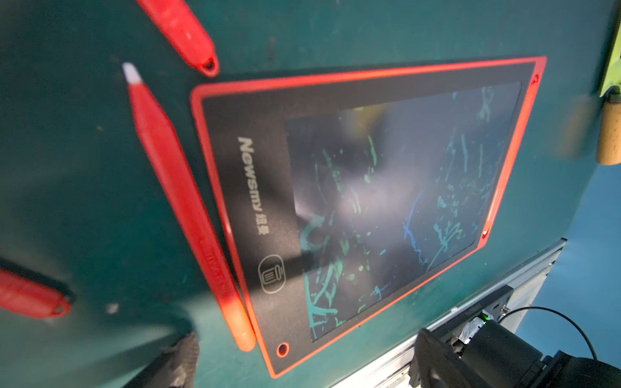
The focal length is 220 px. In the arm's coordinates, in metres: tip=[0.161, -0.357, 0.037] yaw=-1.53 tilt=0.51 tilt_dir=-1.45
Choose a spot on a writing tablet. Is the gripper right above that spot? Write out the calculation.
Writing tablet: at (369, 209)
Spot straight below the gripper: (287, 301)
Gap right in the picture ≈ 0.052 m
Gap up in the picture ≈ 0.037 m
Picture right, in the arm's axes = (cos(yaw), sin(yaw)) = (cos(-1.53), sin(-1.53)) = (0.041, -0.999)
Picture up, in the arm's axes = (-sin(yaw), cos(yaw)) = (0.999, 0.041)
Move = gap right * picture right + gap up * picture up = 0.052 * (0.041, -0.999) + 0.037 * (0.999, 0.041) = (0.039, -0.050) m
New position = tip + move = (0.161, -0.357) + (0.039, -0.050) = (0.200, -0.407) m
Distance to move = sqrt(0.039^2 + (-0.050)^2) = 0.063 m
Lined up (within 0.02 m)? 0.063 >= 0.02, so no
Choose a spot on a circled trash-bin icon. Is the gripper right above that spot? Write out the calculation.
Circled trash-bin icon: at (272, 274)
Spot straight below the gripper: (287, 301)
Gap right in the picture ≈ -0.006 m
Gap up in the picture ≈ 0.018 m
Picture right, in the arm's axes = (cos(yaw), sin(yaw)) = (cos(-1.53), sin(-1.53)) = (0.041, -0.999)
Picture up, in the arm's axes = (-sin(yaw), cos(yaw)) = (0.999, 0.041)
Move = gap right * picture right + gap up * picture up = -0.006 * (0.041, -0.999) + 0.018 * (0.999, 0.041) = (0.018, 0.007) m
New position = tip + move = (0.161, -0.357) + (0.018, 0.007) = (0.179, -0.350) m
Distance to move = sqrt(0.018^2 + 0.007^2) = 0.019 m
Lined up (within 0.02 m)? 0.019 < 0.02, so yes
